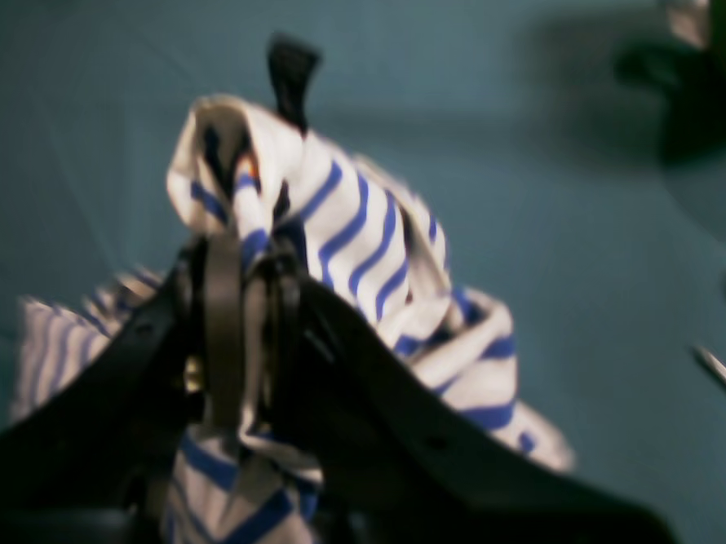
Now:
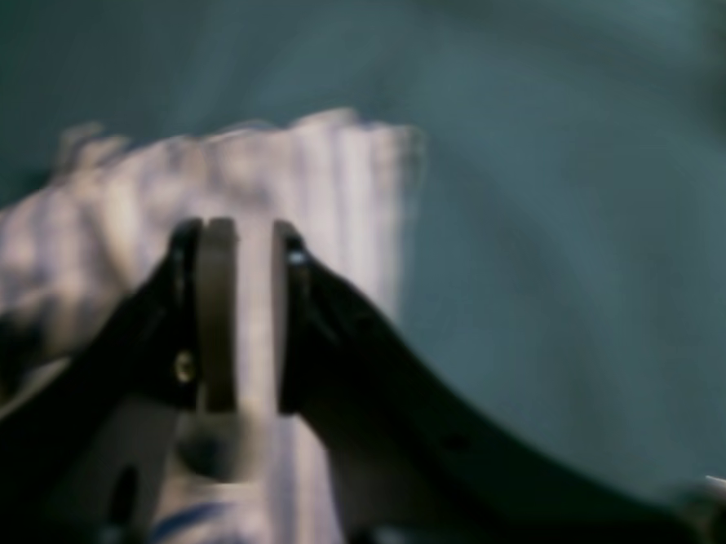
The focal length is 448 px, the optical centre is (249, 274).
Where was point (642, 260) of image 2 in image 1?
[518, 291]
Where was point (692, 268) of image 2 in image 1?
[572, 289]
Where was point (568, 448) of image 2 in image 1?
hidden
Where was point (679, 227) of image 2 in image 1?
[550, 249]
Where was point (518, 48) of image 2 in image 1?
[366, 120]
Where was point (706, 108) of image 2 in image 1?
[552, 127]
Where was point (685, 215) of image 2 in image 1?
[553, 237]
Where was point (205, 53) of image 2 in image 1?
[123, 190]
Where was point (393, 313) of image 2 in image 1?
hidden
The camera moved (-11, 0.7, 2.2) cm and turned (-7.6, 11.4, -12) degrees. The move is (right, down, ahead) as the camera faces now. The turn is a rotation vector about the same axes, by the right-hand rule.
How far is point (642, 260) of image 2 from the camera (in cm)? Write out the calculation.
In image 1: (518, 291)
Lens distortion: small
Without the rotation = (518, 291) rotated by (7.6, -11.4, 12) degrees = (406, 275)
Disparity in x = 406 - 642 = -236 px
Pixels from centre = 406 - 249 = 157 px
Depth = (focal length · move right - pixels from centre · move ahead) / disparity = (448 · (-11) - 157 · 2.2) / (-236) = (-4928 - 345.4) / (-236) = -5273.4 / (-236) = 22.3 cm
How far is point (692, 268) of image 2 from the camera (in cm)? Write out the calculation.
In image 1: (572, 289)
Lens distortion: small
Without the rotation = (572, 289) rotated by (7.6, -11.4, 12) degrees = (449, 282)
Disparity in x = 449 - 692 = -243 px
Pixels from centre = 449 - 249 = 200 px
Depth = (focal length · move right - pixels from centre · move ahead) / disparity = (448 · (-11) - 200 · 2.2) / (-243) = (-4928 - 440) / (-243) = -5368 / (-243) = 22.1 cm
